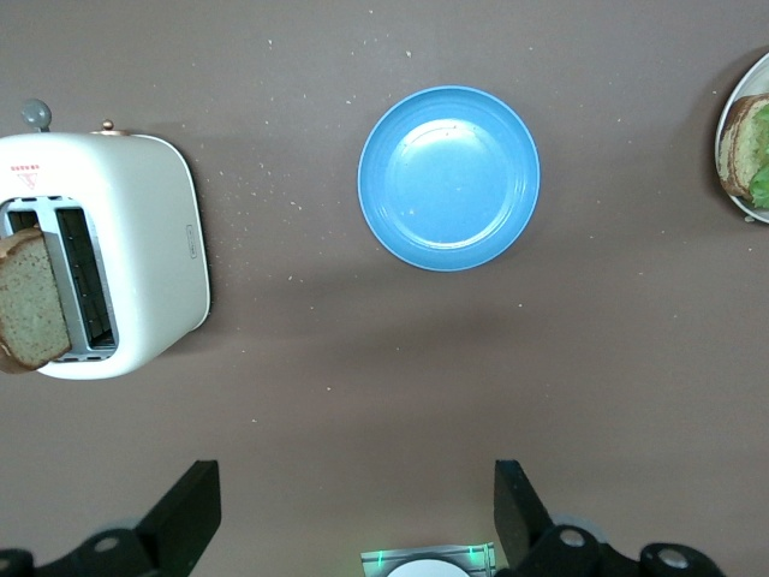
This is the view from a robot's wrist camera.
From the camera's view, to sweep the toaster away from the gripper, do you sweep to the left?

yes

Should someone behind the camera, looking the same way, grab the toaster with their right or left hand to avoid reaching across their body?

left

